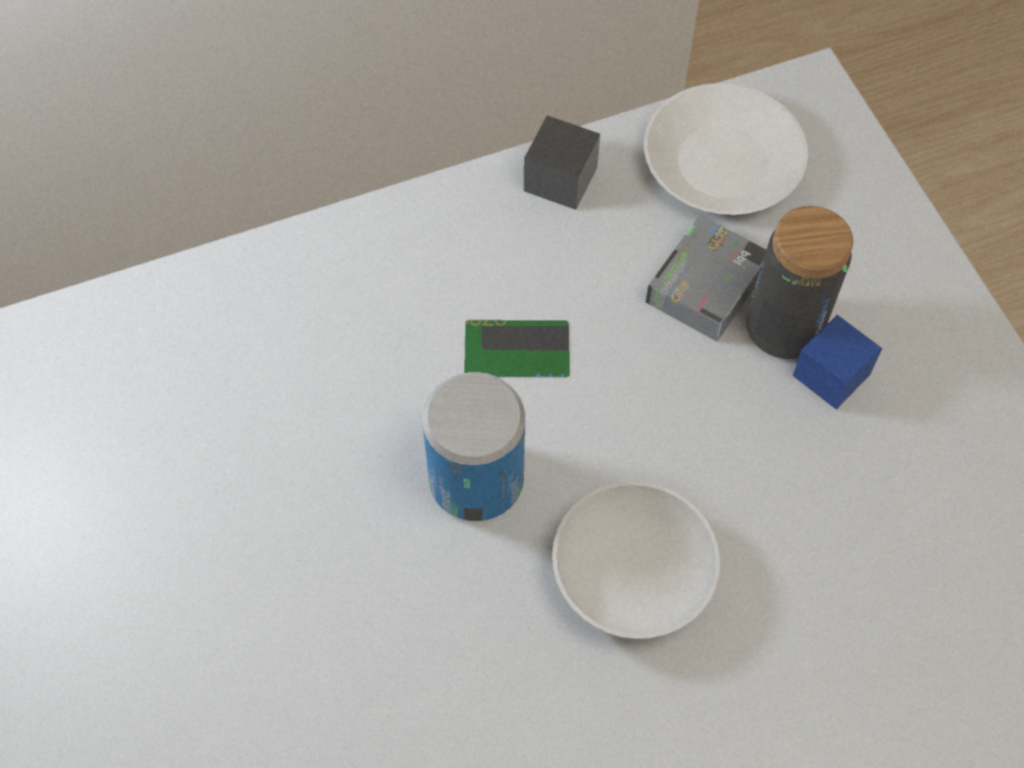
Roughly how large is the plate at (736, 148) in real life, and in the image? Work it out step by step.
Physical size ≈ 14.1 cm
Edge pixels: (644, 148), (807, 148)
Apparent size = 807 - 644 = 163 px
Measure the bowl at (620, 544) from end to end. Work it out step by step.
Physical size ≈ 12.0 cm
Edge pixels: (578, 502), (693, 617)
Apparent size = √((693 - 578)² + (617 - 502)²) = 163 px
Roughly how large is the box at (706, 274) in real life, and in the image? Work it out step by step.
Physical size ≈ 9.0 cm
Edge pixels: (681, 322), (731, 231)
Apparent size = √((731 - 681)² + (322 - 231)²) = 104 px
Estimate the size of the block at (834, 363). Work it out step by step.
Physical size ≈ 5.9 cm
Edge pixels: (813, 391), (859, 332)
Apparent size = √((859 - 813)² + (391 - 332)²) = 75 px
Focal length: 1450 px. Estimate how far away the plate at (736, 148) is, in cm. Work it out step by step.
Distance from the camera = focal length · physical size / apparent size = 1450 · 14.1 / 163 = 125.4 cm
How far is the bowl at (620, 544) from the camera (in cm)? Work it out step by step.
Distance from the camera = focal length · physical size / apparent size = 1450 · 12.0 / 163 = 106.7 cm
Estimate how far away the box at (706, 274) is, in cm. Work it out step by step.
Distance from the camera = focal length · physical size / apparent size = 1450 · 9.0 / 104 = 125.5 cm
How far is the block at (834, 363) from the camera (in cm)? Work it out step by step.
Distance from the camera = focal length · physical size / apparent size = 1450 · 5.9 / 75 = 114.1 cm
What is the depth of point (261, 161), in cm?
157.2
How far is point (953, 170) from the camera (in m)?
2.263
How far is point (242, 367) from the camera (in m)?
1.175
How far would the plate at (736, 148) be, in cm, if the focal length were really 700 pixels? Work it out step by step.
Distance from the camera = focal length · physical size / apparent size = 700 · 14.1 / 163 = 60.6 cm
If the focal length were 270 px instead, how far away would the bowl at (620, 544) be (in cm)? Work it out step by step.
Distance from the camera = focal length · physical size / apparent size = 270 · 12.0 / 163 = 19.9 cm
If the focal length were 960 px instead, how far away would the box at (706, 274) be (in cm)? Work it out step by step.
Distance from the camera = focal length · physical size / apparent size = 960 · 9.0 / 104 = 83.1 cm
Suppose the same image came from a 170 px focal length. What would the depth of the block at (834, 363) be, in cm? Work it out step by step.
Distance from the camera = focal length · physical size / apparent size = 170 · 5.9 / 75 = 13.4 cm
